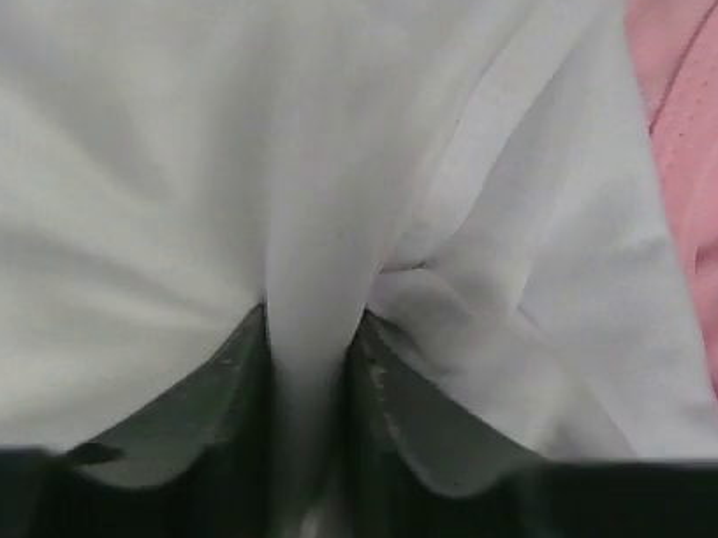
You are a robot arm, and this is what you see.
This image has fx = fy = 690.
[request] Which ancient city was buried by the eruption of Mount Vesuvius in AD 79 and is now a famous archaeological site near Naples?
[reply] Pompeii
[request] Which is nearer to us in this shot, the spot at pixel (161,69) or the spot at pixel (502,493)?
[reply] the spot at pixel (502,493)
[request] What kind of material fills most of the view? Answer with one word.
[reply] Fabric
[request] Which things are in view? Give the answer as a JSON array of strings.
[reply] ["white fabric", "pink fabric", "dark gripper fingers"]
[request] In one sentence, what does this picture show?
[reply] A close-up of white fabric bunched into folds between the dark fingers of a gripper, with pink stitched fabric at the right edge.
